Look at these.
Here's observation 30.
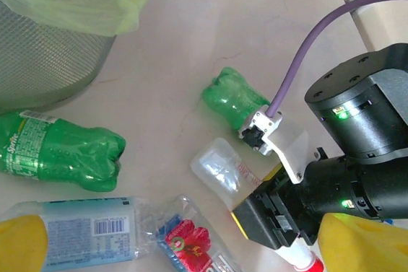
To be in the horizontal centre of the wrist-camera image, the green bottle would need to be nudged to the right.
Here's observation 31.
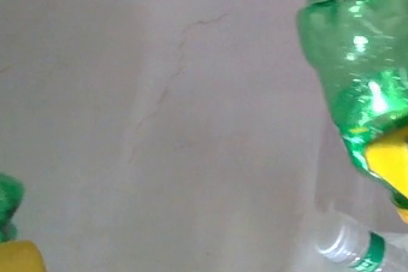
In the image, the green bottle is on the right.
